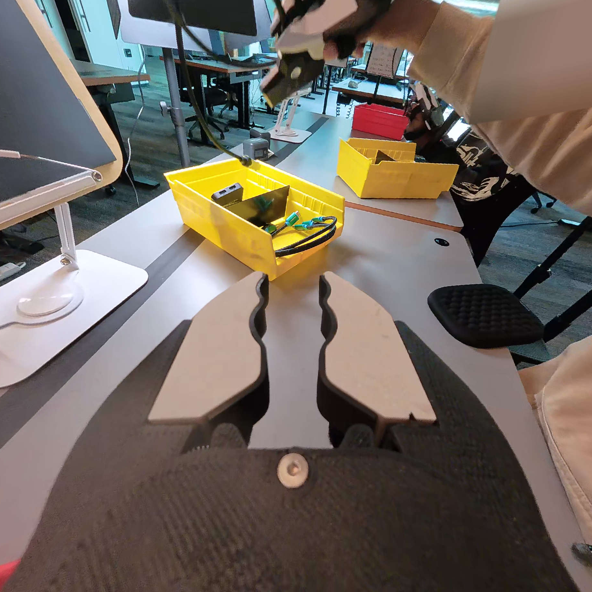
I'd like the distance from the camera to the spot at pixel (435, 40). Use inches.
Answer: Approx. 12.3 inches.
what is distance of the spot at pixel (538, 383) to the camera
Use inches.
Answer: Approx. 14.7 inches.
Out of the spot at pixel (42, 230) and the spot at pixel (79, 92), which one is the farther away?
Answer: The spot at pixel (42, 230).
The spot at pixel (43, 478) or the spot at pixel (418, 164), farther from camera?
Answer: The spot at pixel (418, 164).
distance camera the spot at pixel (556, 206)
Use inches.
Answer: Approx. 115.4 inches.
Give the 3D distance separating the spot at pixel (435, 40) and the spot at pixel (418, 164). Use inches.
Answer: Approx. 16.2 inches.
